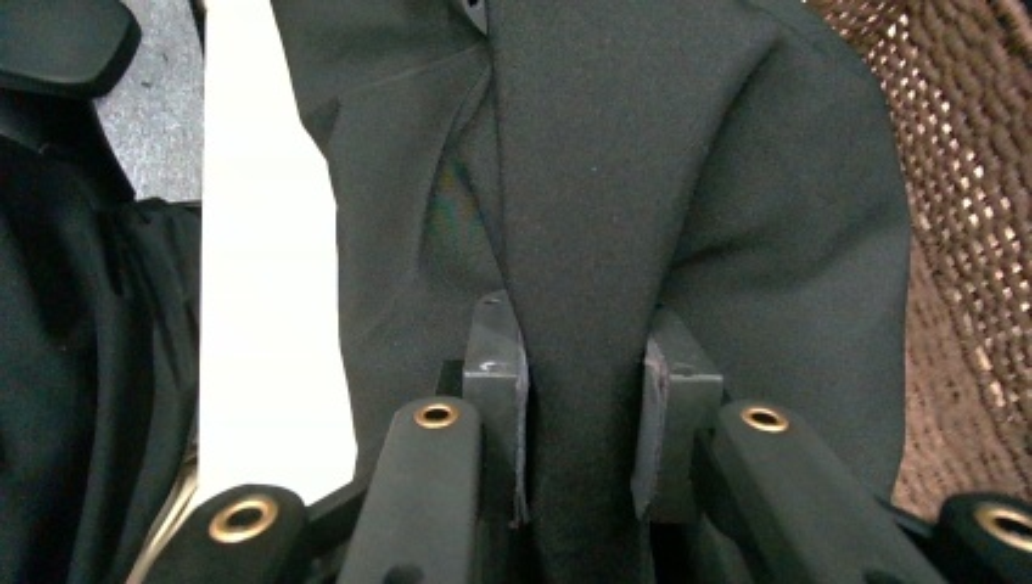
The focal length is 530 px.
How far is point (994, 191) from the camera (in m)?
0.337
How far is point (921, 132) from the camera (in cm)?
38.1
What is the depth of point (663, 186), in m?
0.077
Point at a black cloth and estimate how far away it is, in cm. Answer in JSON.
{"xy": [614, 159], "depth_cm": 7.7}
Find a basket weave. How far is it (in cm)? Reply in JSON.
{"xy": [943, 47], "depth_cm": 35.7}
